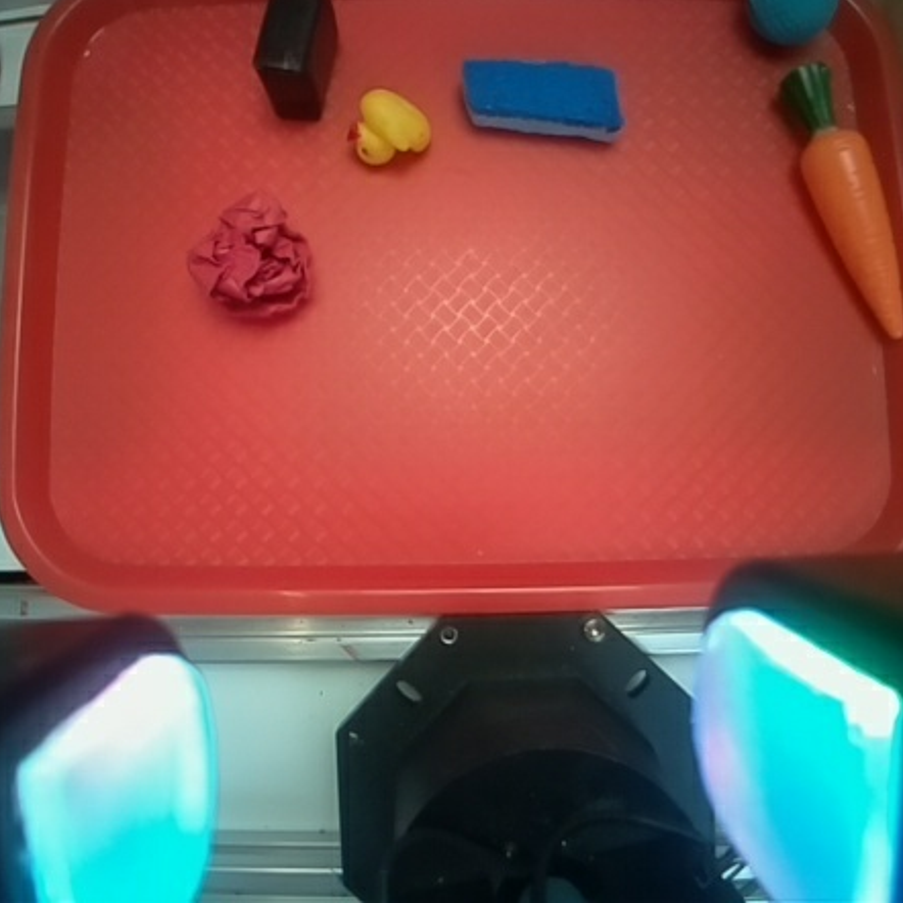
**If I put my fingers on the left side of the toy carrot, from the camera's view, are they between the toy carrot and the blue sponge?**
Yes

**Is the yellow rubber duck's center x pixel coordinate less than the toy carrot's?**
Yes

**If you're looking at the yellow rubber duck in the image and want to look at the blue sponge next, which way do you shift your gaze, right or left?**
Right

